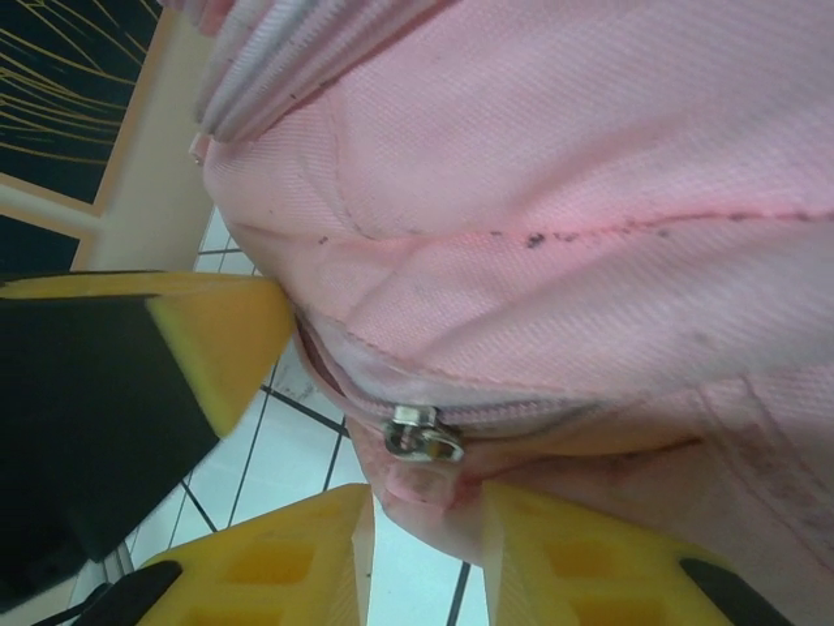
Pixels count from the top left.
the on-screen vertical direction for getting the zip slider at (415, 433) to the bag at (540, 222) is up
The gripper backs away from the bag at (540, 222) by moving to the left.
